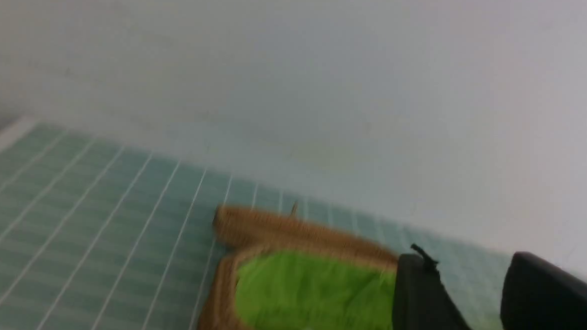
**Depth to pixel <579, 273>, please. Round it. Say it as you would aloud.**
eighty-five centimetres

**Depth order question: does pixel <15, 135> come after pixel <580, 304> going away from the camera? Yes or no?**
yes

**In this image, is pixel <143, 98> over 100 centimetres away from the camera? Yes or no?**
no

